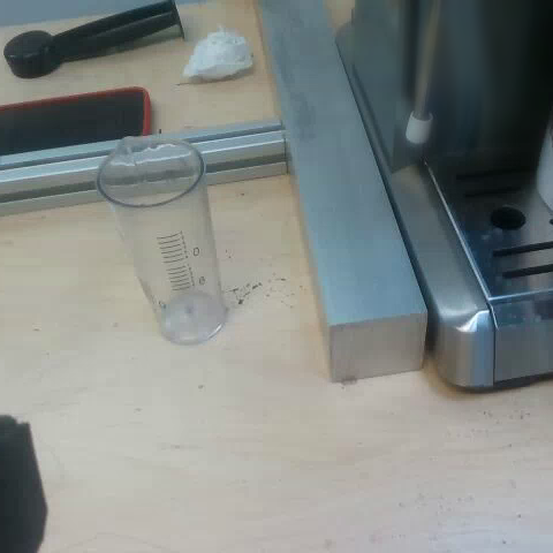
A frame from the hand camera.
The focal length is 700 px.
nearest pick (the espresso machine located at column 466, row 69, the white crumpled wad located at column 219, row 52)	espresso machine
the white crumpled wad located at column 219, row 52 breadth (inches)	2.0
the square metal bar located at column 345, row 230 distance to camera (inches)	15.3
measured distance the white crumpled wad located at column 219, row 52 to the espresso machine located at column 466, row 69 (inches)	10.5
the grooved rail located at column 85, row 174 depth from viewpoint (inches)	18.9
